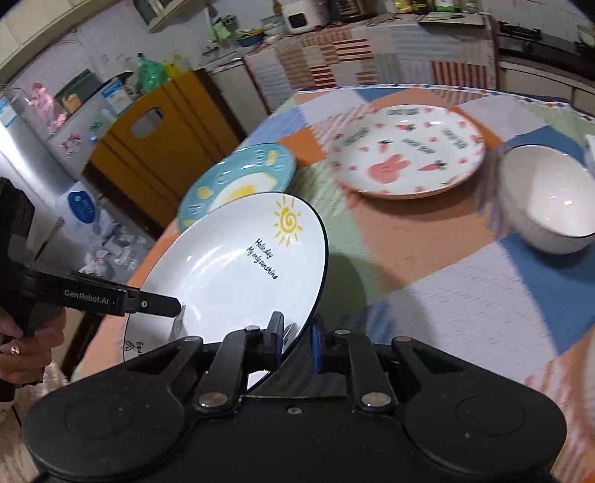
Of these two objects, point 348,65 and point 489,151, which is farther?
point 348,65

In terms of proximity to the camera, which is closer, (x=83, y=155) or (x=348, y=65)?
(x=83, y=155)

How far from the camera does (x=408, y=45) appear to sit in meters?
0.83

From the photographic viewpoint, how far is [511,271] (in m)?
0.19

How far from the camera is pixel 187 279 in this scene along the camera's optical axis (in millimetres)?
240

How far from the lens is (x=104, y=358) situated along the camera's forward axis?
1.103 ft

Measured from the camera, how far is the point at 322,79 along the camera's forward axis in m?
1.23

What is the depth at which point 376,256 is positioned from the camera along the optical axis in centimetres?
26.1

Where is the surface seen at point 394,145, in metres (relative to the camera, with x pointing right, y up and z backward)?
(0.136, 0.152, -0.334)

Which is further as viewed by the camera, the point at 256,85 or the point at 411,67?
the point at 256,85

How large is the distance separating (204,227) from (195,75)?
1.883ft

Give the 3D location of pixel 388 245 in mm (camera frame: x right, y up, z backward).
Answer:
(94, 12, -263)

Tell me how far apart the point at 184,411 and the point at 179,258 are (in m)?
0.21

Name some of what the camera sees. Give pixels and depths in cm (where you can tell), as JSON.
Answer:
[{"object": "white ribbed bowl", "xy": [547, 197]}, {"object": "patchwork-clothed round desk", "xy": [465, 282], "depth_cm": 20.7}]

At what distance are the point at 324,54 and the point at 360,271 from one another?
131.0 centimetres

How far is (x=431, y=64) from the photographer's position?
852 millimetres

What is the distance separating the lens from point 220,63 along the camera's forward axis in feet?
5.09

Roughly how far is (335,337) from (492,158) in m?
0.32
